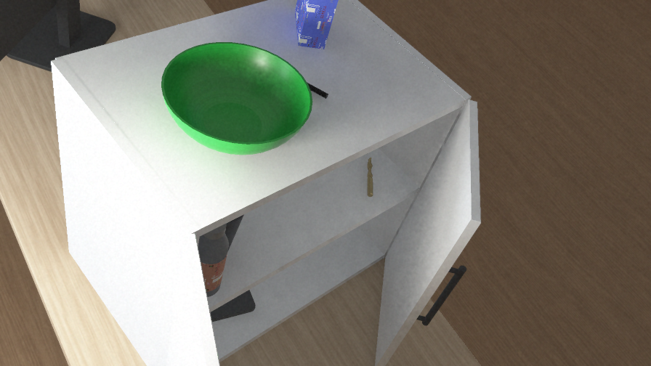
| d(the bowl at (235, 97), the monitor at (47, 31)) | 0.84 meters |
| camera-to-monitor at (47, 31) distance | 1.48 meters |
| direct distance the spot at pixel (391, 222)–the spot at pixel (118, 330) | 0.52 meters |
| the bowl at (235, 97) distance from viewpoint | 0.86 meters |
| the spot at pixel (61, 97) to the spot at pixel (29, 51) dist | 0.67 meters |
